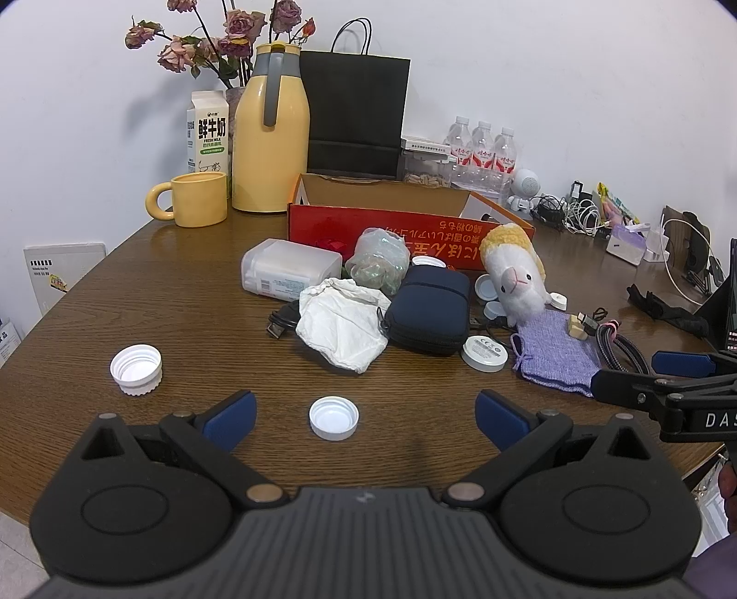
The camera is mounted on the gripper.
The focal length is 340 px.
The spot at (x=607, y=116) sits seven hundred twenty-eight millimetres from the camera.
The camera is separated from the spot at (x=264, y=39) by five hundred eighty-eight millimetres.
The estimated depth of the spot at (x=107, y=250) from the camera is seven hundred ninety-nine millimetres.
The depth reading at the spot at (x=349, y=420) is two hundred millimetres.
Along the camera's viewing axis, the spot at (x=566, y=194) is eight hundred fifty-eight millimetres out.
